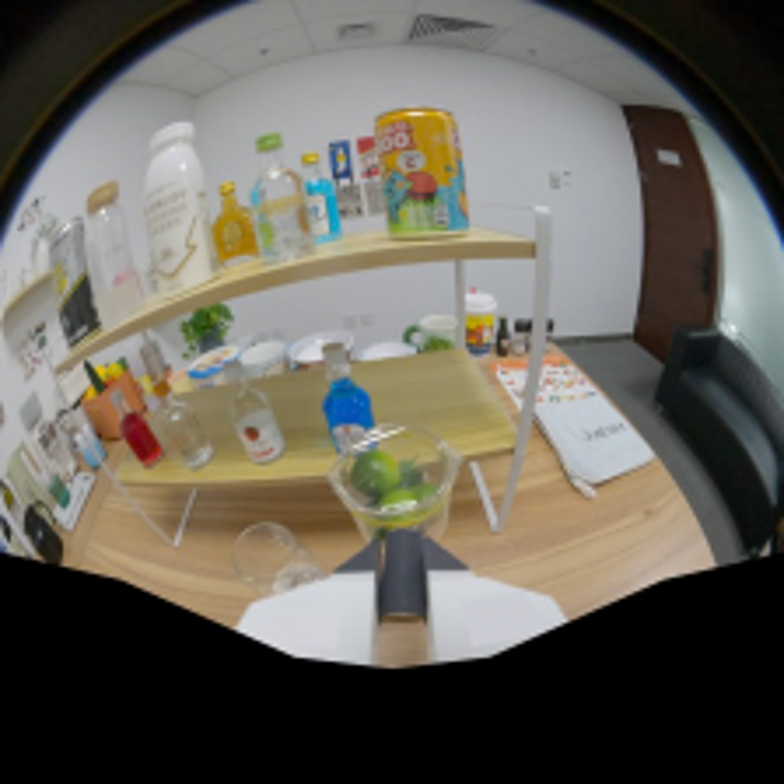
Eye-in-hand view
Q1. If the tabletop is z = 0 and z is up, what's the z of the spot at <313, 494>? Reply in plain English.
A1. Measured up from the tabletop, the spot at <313, 494> is at 0.000 m.

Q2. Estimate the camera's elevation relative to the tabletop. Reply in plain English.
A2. The lens's height over the tabletop is 0.350 m.

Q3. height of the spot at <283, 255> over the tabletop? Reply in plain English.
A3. Relative to the tabletop, the height of the spot at <283, 255> is 0.333 m.

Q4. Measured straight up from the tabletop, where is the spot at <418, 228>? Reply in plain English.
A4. The spot at <418, 228> is 0.337 m above the tabletop.

